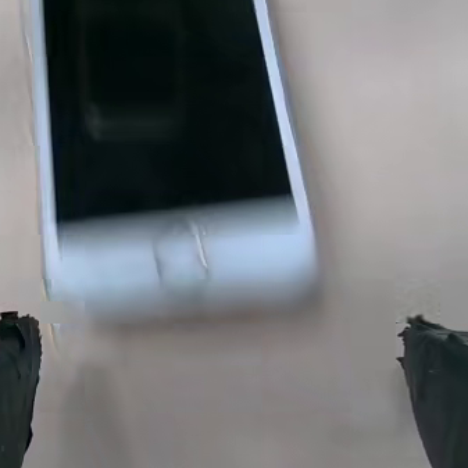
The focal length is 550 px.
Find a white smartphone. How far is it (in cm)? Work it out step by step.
Location: (175, 210)
Opposite edges: (37, 146), (292, 129)
Size in the image = √((292 - 37)² + (146 - 129)²) = 256 px
Physical size ≈ 5.9 cm
Depth = focal length × physical size / size in the image = 550 × 5.9 / 256 = 12.7 cm
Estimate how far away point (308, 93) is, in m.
0.135
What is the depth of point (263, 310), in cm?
12.5
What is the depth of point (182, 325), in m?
0.124
